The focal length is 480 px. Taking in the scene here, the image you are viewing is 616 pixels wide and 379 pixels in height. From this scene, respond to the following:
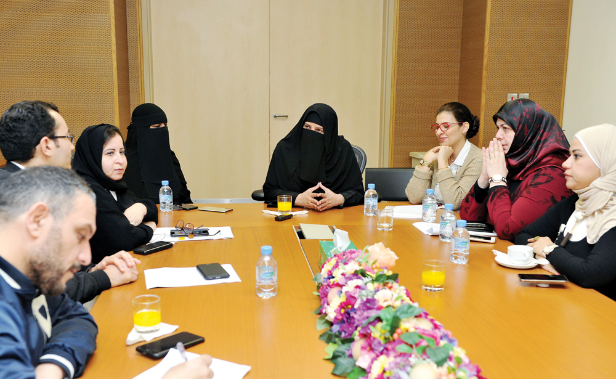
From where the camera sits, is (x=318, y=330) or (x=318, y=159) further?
(x=318, y=159)

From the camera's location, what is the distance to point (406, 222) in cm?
266

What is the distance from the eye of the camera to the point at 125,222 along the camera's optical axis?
210 cm

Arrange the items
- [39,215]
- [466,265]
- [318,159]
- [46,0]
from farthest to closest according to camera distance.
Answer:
[46,0]
[318,159]
[466,265]
[39,215]

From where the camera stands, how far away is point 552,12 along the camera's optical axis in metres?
4.19

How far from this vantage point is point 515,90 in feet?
14.1

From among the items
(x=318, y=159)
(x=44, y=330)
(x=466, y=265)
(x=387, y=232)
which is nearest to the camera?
(x=44, y=330)

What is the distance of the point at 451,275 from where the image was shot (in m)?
1.79

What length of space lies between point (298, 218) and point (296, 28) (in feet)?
10.1

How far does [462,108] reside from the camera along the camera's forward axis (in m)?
3.41

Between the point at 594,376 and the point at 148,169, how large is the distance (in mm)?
3037

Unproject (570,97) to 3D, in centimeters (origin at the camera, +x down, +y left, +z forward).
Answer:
(-81, -229, 421)

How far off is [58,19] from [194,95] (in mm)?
1515

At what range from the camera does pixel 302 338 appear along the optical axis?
129cm

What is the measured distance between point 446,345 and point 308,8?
15.6 ft

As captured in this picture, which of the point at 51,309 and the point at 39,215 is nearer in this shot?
the point at 39,215

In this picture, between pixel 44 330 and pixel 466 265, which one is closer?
pixel 44 330

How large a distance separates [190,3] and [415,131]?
272cm

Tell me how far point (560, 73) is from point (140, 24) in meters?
4.03

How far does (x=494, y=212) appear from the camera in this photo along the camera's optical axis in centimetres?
241

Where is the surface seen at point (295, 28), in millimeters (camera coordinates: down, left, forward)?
(-1732, 129, 5168)

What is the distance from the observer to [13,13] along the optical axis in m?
3.91

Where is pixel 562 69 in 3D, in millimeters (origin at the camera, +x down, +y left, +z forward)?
(-1067, -2257, 4277)
